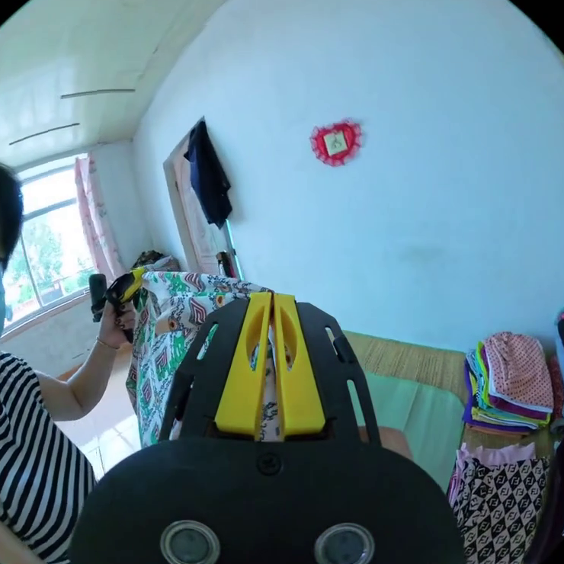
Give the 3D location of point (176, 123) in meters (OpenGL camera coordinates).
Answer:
(-1.069, 1.689, -1.741)

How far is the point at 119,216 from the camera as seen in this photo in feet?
8.936

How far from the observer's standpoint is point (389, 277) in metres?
1.091

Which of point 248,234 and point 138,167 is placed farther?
point 138,167

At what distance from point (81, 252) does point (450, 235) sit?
4219 mm

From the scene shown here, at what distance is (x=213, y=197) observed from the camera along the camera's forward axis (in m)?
1.562

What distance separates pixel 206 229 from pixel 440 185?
1.972m

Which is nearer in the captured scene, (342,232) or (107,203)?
(342,232)

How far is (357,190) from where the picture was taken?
1.044 meters

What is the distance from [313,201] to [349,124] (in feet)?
1.598

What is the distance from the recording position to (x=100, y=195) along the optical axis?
2.445 meters

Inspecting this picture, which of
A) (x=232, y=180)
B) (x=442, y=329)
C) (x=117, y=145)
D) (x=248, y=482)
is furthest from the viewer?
(x=117, y=145)

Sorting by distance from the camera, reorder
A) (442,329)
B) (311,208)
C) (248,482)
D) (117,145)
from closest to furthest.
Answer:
(248,482) < (442,329) < (311,208) < (117,145)

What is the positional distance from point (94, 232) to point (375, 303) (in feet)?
12.392

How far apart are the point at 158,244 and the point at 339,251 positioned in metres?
2.899

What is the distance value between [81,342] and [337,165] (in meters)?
4.128

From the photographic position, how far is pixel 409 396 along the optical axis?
0.791 m

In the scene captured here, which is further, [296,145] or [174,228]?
[174,228]

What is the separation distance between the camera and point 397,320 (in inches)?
44.43

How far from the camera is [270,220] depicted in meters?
1.483

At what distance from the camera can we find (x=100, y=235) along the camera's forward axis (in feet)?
8.358

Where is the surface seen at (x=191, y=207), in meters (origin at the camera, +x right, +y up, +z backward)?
(-0.992, 0.840, -2.184)

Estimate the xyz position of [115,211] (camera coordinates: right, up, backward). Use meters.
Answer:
(-2.603, 1.174, -2.669)
